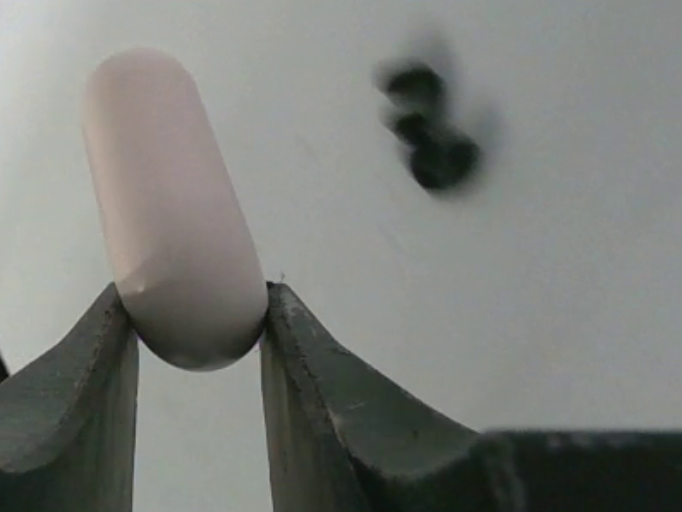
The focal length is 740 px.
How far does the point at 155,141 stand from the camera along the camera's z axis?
0.438 feet

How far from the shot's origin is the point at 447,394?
27.8cm

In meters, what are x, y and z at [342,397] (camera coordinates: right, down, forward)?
(0.000, 0.017, 0.089)

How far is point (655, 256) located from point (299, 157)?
0.135 meters

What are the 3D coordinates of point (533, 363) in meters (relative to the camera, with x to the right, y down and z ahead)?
(0.061, 0.035, 0.261)

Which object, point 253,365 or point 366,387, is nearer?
point 366,387

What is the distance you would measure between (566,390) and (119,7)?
0.275 meters

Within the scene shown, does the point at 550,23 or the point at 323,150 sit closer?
the point at 550,23

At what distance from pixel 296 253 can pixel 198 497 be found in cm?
12.9

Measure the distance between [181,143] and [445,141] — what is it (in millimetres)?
146

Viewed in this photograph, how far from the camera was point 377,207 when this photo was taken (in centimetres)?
29.0

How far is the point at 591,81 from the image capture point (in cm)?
24.7

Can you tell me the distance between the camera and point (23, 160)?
415 mm

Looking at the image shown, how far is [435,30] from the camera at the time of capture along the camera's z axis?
273mm

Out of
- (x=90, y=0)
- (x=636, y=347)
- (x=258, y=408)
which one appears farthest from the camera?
(x=90, y=0)

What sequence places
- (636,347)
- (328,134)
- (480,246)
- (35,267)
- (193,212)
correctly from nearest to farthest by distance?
(193,212), (636,347), (480,246), (328,134), (35,267)

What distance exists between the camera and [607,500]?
36mm

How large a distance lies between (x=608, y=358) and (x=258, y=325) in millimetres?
156

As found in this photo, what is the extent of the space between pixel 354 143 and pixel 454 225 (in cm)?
5.2

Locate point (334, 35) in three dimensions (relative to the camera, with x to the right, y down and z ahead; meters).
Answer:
(-0.003, -0.089, 0.297)

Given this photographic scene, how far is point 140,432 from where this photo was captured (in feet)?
1.201

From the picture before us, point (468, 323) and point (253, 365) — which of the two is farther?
point (253, 365)

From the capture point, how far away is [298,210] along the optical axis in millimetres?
310
